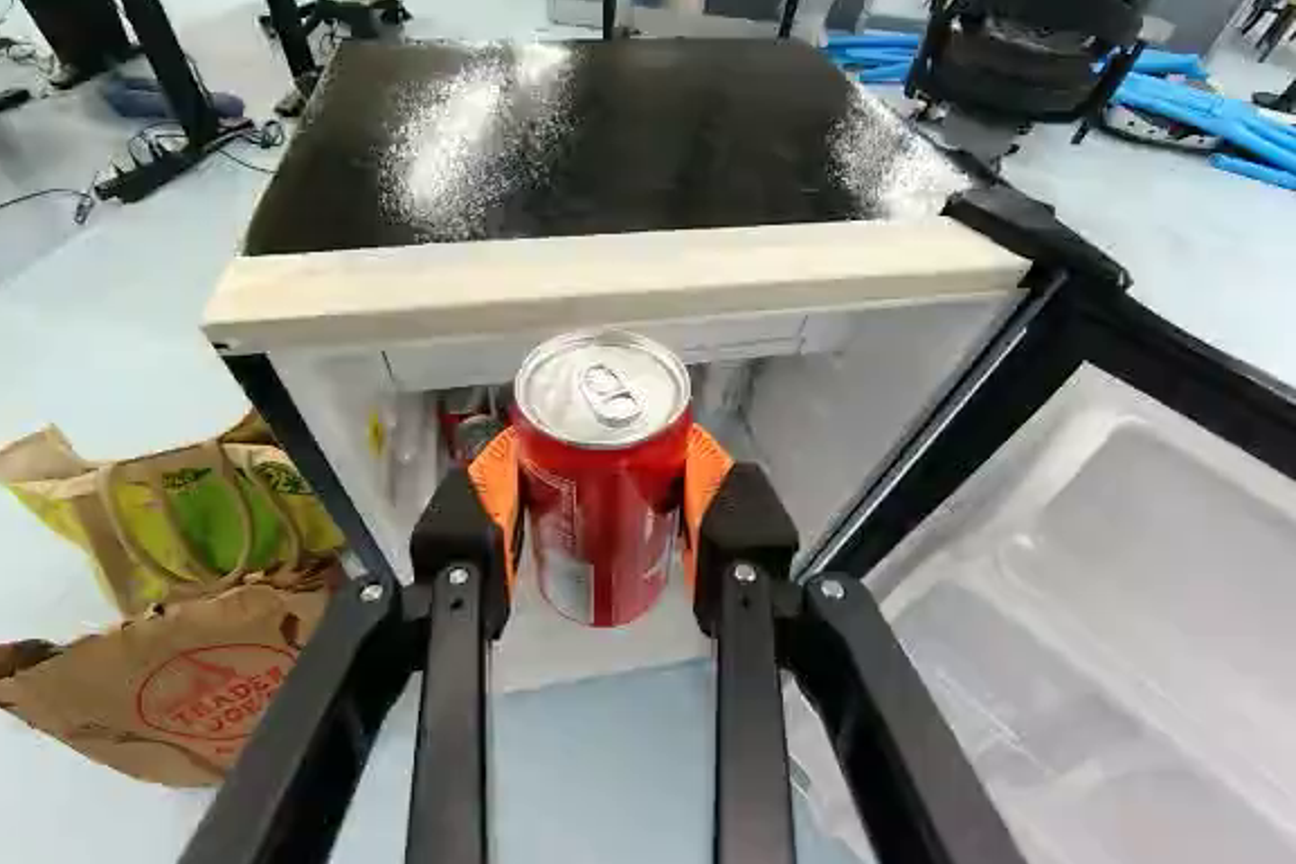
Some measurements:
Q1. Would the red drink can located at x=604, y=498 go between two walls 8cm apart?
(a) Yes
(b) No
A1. (a) Yes

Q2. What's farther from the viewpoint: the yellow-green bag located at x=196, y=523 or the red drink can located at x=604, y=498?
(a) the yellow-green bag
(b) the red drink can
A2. (a) the yellow-green bag

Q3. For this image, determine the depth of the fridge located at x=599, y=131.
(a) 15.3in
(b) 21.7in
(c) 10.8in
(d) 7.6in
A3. (a) 15.3in

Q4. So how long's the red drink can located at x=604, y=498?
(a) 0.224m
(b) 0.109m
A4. (b) 0.109m

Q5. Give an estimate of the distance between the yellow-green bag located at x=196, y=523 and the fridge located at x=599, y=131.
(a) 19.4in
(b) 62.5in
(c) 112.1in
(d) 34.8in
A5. (d) 34.8in

